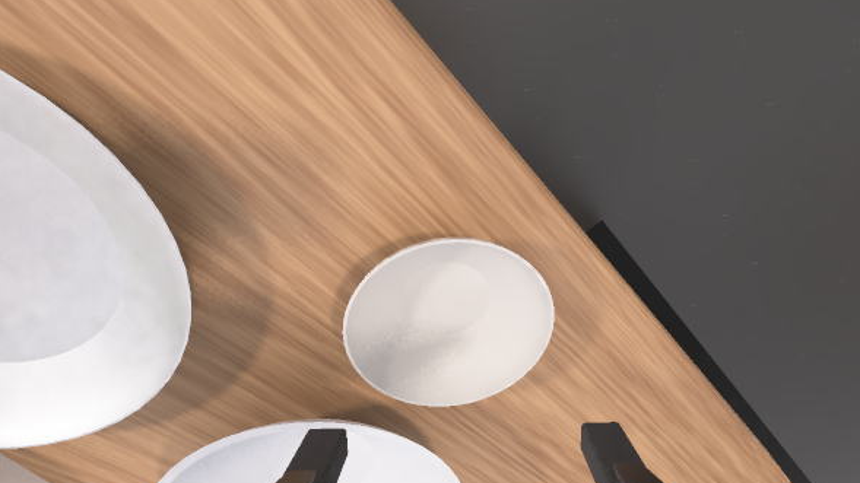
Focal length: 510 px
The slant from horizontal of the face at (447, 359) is 37°.
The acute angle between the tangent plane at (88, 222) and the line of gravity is 90°.
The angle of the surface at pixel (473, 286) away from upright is 90°.
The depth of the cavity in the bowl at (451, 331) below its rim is 22 mm.
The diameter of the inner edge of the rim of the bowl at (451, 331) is 83 mm.
